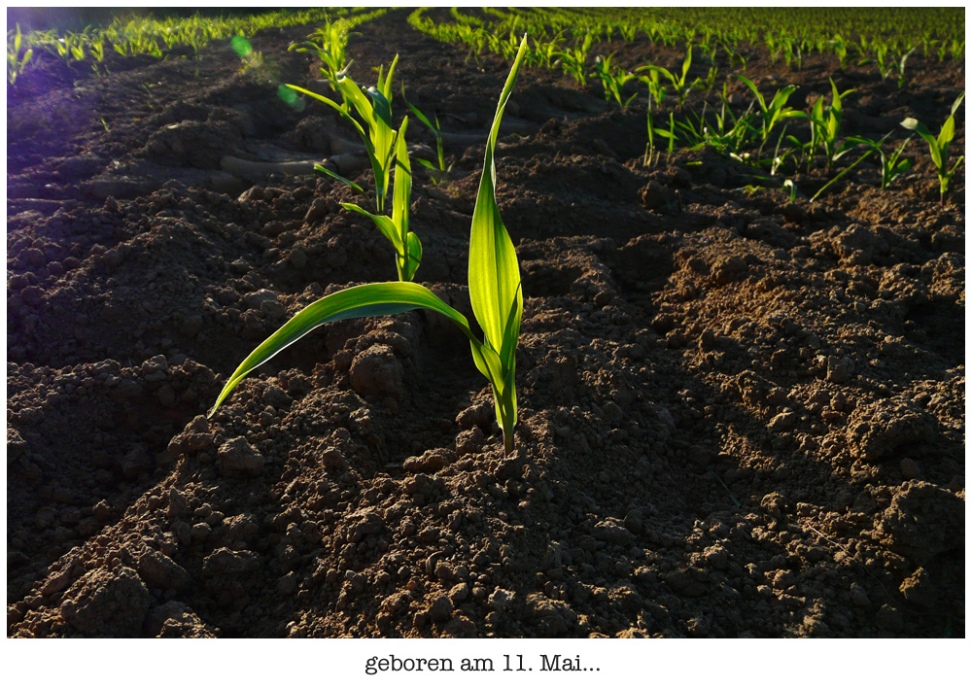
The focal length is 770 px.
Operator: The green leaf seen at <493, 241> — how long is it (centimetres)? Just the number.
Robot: 12.7
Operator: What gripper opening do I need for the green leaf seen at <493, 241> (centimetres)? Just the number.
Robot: 1.7
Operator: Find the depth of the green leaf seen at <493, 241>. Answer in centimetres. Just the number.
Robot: 32.0
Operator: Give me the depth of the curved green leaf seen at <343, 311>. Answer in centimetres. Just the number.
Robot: 28.6
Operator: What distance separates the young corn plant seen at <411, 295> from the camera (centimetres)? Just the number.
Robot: 30.3
